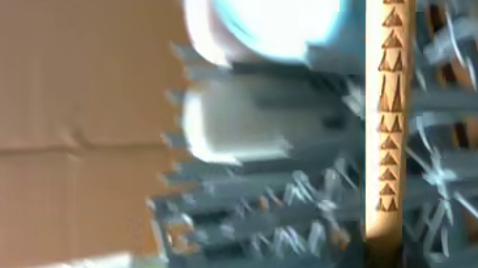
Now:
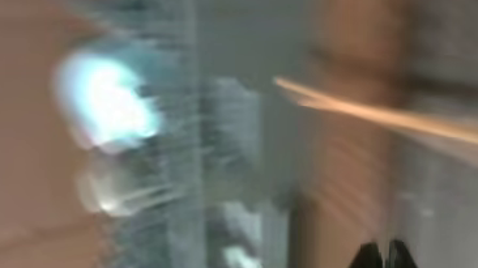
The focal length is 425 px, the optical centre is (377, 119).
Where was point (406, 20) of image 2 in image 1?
out of view
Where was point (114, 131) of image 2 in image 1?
[253, 24]
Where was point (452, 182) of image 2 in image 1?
out of view
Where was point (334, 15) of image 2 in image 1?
out of view
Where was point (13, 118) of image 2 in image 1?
out of view
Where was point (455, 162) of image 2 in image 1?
out of view
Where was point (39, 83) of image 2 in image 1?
out of view
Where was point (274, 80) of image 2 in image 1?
out of view
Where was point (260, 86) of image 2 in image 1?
out of view
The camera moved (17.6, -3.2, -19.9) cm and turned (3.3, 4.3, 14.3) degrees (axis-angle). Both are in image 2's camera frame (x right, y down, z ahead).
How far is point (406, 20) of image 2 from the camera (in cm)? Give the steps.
In image 1: out of view, so can't triangulate
Depth ~ 24.8 cm
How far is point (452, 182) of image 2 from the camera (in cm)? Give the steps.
In image 1: out of view, so can't triangulate
Depth ~ 24.3 cm
